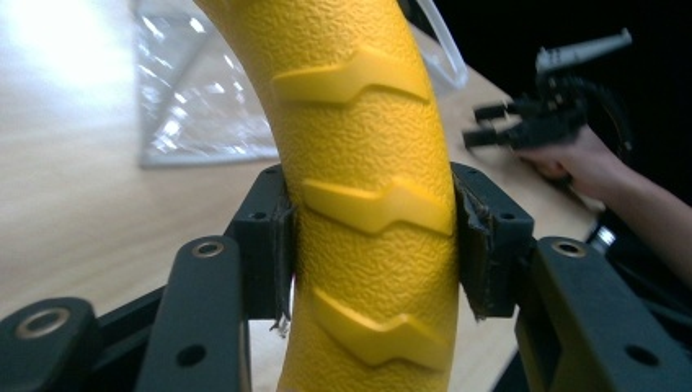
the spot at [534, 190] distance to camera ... 446 mm
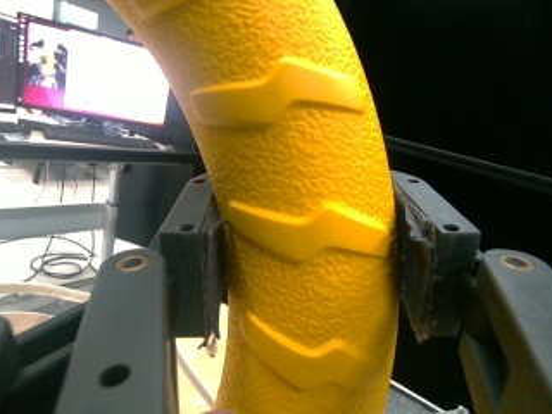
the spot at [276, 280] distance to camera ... 84 mm
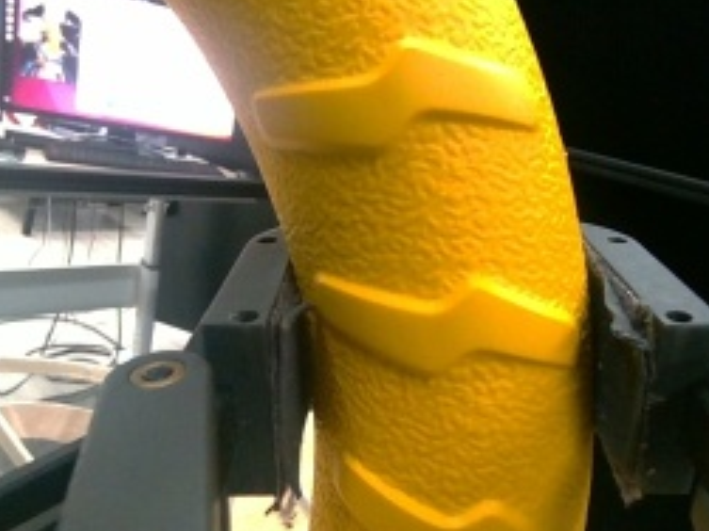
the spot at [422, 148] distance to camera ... 75 mm
